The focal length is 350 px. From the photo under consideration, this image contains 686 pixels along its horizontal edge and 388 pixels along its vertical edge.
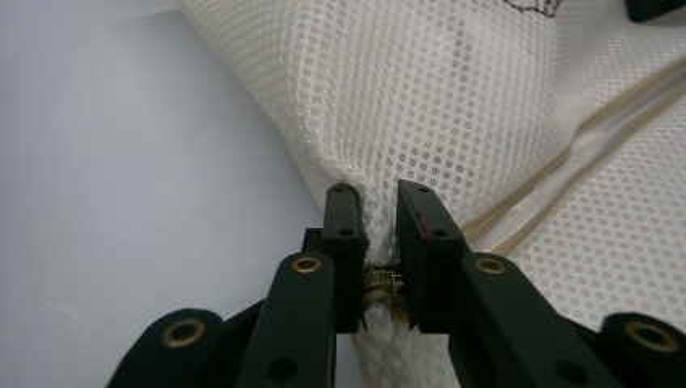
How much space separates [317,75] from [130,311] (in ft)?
0.338

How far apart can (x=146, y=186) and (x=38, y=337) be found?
6.6cm

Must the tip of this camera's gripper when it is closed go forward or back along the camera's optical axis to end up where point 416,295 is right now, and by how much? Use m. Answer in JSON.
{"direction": "back", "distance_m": 0.032}

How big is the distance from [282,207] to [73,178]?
0.319 feet

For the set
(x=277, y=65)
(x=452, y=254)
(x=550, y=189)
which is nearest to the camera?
(x=452, y=254)

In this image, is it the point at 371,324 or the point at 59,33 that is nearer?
the point at 371,324

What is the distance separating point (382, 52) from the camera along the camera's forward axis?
0.398ft

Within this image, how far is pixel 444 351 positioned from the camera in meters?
0.088

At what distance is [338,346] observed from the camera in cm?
9.3

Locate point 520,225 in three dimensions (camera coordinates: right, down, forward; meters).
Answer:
(0.063, 0.011, 0.124)

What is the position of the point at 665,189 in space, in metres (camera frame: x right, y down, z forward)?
(0.126, -0.002, 0.136)

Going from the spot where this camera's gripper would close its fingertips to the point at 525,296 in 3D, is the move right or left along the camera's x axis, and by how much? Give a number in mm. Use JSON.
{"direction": "right", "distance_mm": 23}

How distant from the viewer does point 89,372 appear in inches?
4.29

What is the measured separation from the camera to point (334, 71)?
0.113m

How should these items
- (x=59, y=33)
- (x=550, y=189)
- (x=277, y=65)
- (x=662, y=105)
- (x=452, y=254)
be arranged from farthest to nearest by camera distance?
(x=59, y=33), (x=662, y=105), (x=550, y=189), (x=277, y=65), (x=452, y=254)

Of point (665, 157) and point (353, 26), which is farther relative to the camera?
point (665, 157)

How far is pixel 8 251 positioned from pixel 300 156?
0.389ft

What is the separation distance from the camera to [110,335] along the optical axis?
11.6 cm

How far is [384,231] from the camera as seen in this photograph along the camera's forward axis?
0.332 ft

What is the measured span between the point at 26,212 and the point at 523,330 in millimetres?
186

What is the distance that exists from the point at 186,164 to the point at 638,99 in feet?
0.749

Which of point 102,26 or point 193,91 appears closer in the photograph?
point 193,91

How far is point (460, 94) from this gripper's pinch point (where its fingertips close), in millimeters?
53

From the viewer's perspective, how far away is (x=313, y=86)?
10.8 centimetres

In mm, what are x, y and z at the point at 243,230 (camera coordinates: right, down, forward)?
(-41, 15, 143)

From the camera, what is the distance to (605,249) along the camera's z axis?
11.6 centimetres

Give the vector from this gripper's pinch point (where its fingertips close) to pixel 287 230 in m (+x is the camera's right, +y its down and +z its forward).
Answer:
(-0.032, 0.007, 0.030)
